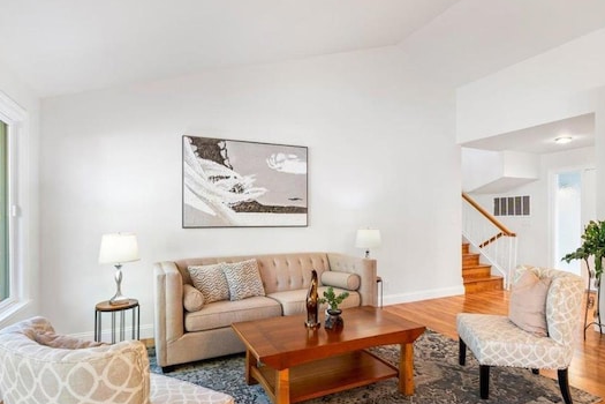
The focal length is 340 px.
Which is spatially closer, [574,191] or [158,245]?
[158,245]

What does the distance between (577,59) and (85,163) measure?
5.42m

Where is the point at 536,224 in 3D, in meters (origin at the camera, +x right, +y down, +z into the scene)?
(4.36, 0.43, 6.43)

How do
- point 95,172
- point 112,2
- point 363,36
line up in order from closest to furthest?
point 112,2, point 95,172, point 363,36

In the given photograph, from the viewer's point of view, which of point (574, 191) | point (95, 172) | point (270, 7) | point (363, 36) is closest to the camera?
point (270, 7)

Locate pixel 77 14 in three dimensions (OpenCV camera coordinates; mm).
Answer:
(-1338, -1109, 2044)

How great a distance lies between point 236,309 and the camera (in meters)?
2.99

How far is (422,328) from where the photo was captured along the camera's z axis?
7.93 ft

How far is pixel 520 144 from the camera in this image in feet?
17.9

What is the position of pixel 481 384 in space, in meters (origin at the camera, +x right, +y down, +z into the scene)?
(1.24, 1.27, 2.33)

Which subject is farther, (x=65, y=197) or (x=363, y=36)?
(x=363, y=36)

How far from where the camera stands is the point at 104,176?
3.37 m

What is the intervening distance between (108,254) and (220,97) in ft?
6.89

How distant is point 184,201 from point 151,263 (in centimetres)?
74

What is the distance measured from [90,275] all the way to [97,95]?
70.4 inches

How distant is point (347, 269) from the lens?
3888mm

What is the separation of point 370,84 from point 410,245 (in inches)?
93.9

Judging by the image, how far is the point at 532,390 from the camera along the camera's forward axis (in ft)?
8.01

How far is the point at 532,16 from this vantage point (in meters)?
3.86

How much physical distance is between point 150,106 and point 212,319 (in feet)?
7.49

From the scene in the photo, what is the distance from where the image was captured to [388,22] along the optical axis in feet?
13.1

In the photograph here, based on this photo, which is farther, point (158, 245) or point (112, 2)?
point (158, 245)

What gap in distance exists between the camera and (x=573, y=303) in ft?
7.48
